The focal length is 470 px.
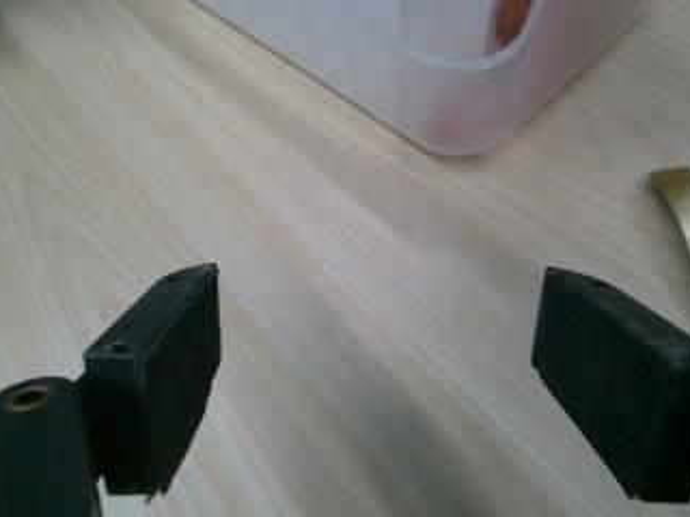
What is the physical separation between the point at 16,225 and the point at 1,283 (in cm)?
2.8

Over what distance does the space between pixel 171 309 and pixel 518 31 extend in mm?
116

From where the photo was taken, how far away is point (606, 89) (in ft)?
0.606

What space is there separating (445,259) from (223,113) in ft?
0.391

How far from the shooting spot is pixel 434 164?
178 millimetres

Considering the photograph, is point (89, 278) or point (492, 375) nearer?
point (492, 375)

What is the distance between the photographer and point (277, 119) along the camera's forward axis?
7.88 inches

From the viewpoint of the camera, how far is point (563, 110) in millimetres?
183

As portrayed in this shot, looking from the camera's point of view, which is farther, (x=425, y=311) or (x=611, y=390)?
(x=425, y=311)

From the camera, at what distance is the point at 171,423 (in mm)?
71

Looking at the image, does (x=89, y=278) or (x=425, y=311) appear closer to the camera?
(x=425, y=311)

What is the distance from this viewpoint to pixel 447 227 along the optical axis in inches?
6.48

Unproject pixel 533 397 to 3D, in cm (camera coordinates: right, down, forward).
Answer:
(5.4, 4.0, 13.5)

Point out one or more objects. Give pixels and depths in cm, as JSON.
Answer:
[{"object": "container", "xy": [436, 74], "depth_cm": 13.5}]

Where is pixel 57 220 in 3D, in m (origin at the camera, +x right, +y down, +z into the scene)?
(-0.119, -0.016, 0.189)

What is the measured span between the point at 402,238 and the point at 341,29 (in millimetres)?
73

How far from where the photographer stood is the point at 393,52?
0.143m

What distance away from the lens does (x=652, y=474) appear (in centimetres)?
6.8
